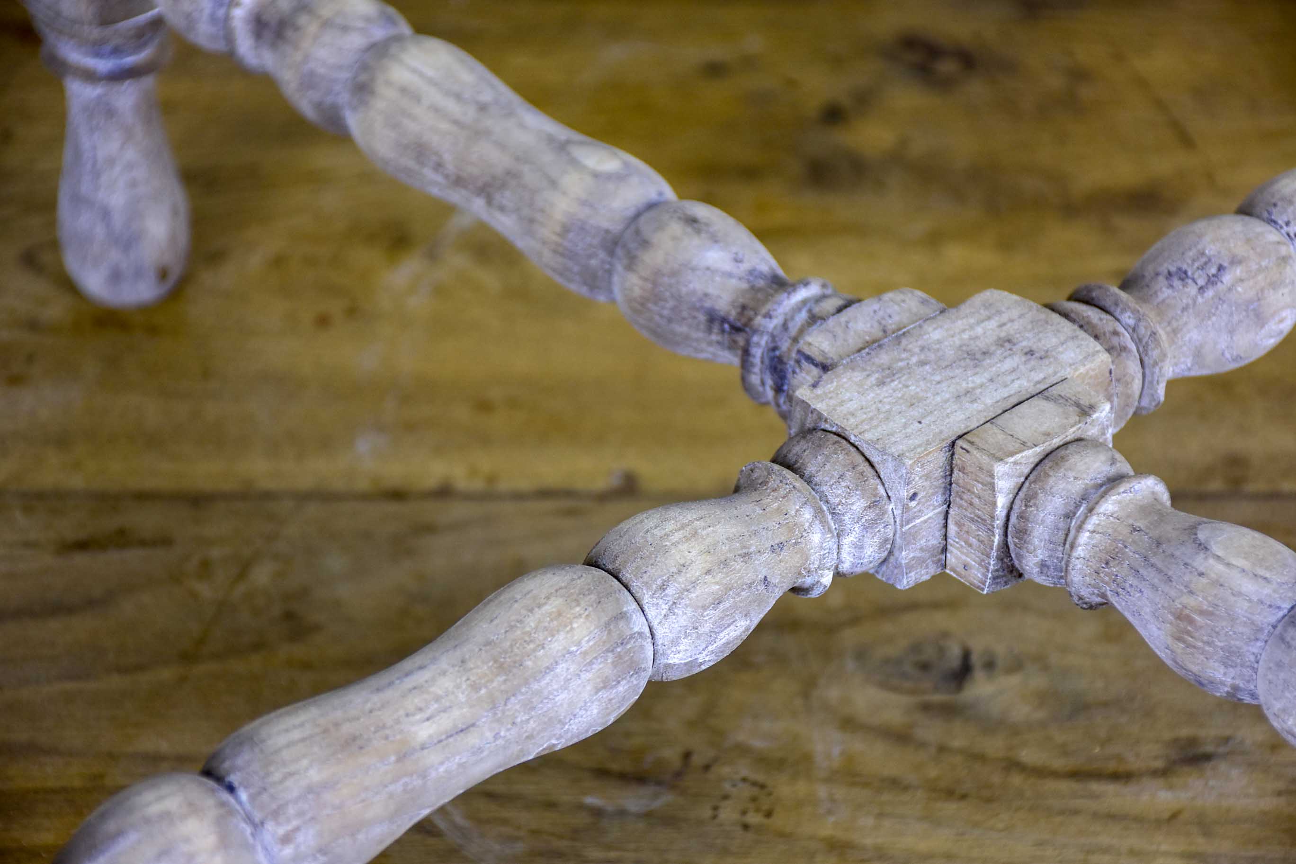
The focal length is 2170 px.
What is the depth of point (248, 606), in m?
0.540
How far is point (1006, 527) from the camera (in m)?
0.437
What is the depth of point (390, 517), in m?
0.569
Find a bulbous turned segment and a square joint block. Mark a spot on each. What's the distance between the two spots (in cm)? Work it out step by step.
Bulbous turned segment: at (718, 294), depth ~ 48.2 cm
Square joint block: at (943, 404), depth ~ 44.3 cm
Gap in the image plane ~ 5.1 cm
Depth gap = 48.2 - 44.3 = 3.9 cm
Total distance = sqrt(gap in the image plane**2 + depth gap**2) = sqrt(5.1**2 + 3.9**2) = 6.4 cm
